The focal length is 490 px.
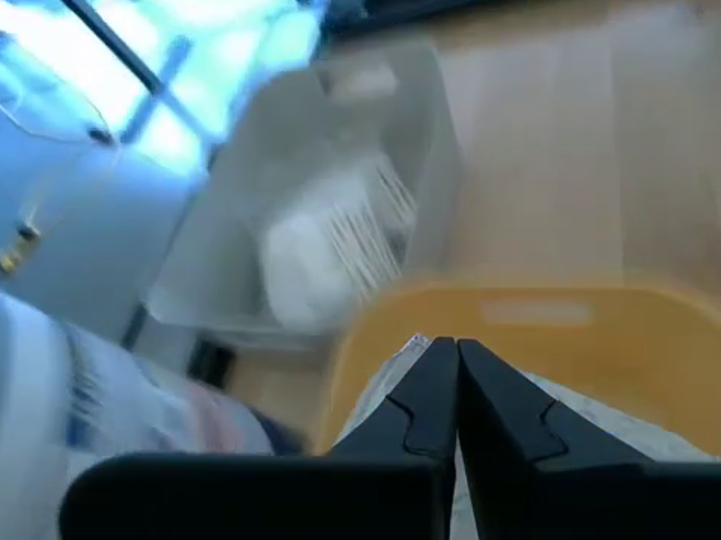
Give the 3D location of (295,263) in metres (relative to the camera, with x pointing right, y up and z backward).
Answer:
(-0.037, 0.004, -0.295)

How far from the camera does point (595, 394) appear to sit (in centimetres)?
21.5

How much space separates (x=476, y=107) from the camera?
358 mm

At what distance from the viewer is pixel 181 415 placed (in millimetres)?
162

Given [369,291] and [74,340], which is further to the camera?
[369,291]

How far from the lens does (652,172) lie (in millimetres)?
267

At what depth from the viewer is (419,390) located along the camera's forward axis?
0.077 m

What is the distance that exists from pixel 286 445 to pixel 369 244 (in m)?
0.130

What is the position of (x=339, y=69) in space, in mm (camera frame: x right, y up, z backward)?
(-13, 133, -328)

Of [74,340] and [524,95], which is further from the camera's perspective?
[524,95]

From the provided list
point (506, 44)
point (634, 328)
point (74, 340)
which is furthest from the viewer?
point (506, 44)

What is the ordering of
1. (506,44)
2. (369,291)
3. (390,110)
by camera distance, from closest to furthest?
(369,291) < (390,110) < (506,44)

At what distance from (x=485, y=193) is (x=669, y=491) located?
29.4 centimetres

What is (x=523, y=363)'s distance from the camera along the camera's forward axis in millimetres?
220

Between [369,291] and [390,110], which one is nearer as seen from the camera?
[369,291]

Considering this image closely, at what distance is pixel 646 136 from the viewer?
28.1 centimetres

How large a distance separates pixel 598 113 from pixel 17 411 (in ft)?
1.081

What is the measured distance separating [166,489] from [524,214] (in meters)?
0.284

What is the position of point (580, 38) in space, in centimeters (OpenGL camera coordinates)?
(16.4, 17.3, -34.8)

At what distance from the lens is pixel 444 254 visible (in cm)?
29.9

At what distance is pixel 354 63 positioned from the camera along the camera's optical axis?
1.054 feet

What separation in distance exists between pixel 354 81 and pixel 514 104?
0.379ft

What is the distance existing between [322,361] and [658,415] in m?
0.180
